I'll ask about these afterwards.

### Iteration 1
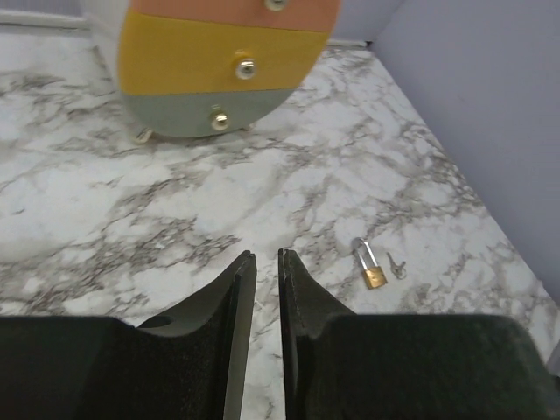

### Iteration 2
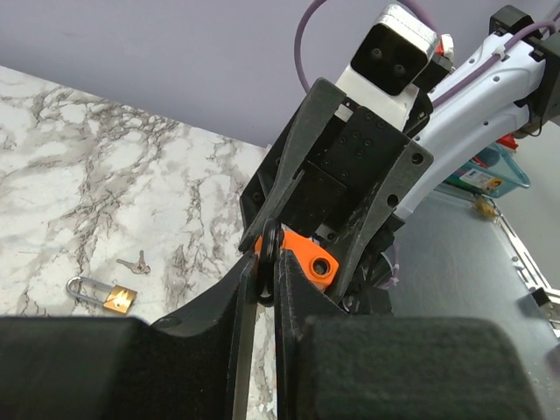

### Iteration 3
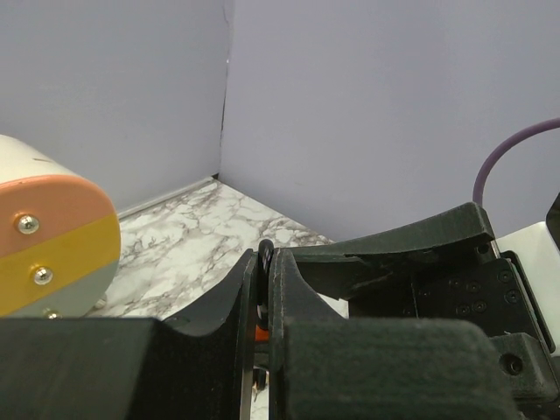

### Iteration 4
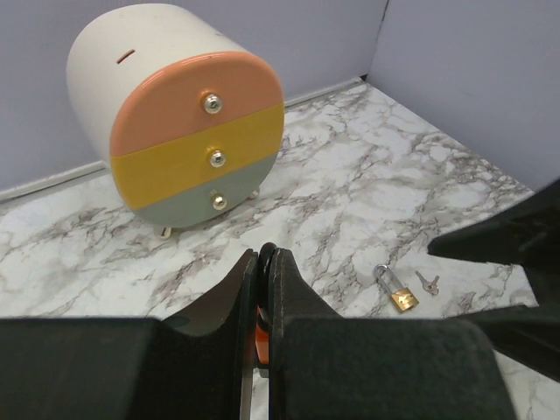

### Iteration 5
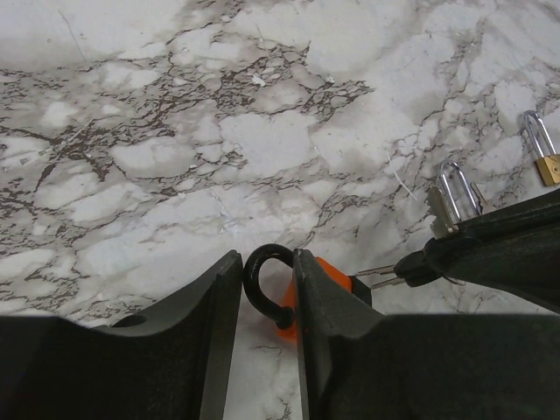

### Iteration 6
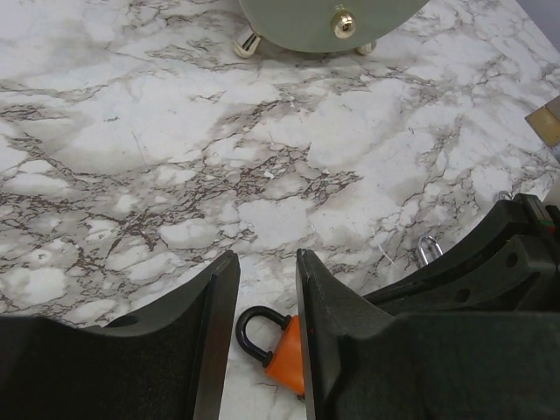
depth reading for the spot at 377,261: 285 mm.
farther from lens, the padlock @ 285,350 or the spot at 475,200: The spot at 475,200.
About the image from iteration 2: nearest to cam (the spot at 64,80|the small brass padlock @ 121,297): The small brass padlock @ 121,297.
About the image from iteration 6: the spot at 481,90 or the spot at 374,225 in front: The spot at 374,225.
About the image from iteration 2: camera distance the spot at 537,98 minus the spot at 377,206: 157 mm.
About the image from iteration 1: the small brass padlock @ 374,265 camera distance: 482 mm.
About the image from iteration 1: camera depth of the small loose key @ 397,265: 506 mm.
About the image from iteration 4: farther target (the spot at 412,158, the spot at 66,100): The spot at 412,158.
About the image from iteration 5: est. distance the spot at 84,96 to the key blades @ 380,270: 189 mm.
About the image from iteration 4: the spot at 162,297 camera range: 438 mm.
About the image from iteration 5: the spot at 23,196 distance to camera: 149 mm.
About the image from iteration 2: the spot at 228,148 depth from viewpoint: 670 mm.
